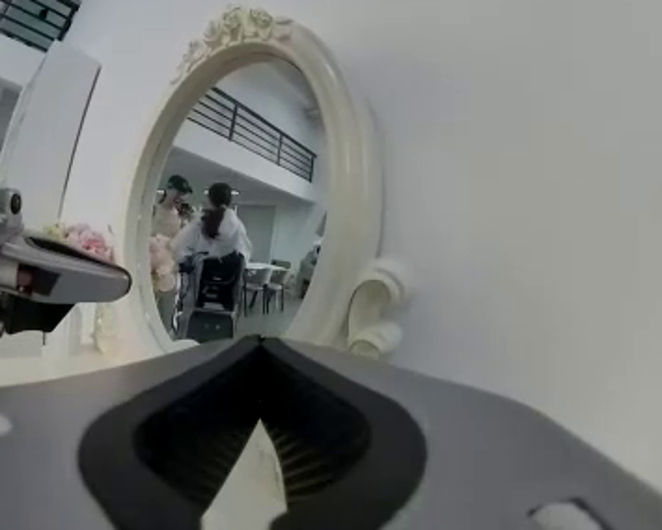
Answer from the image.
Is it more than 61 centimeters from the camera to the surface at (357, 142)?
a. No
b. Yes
a.
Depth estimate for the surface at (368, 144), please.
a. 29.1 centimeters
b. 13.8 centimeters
a.
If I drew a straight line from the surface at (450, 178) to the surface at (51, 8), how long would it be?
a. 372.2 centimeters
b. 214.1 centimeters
a.
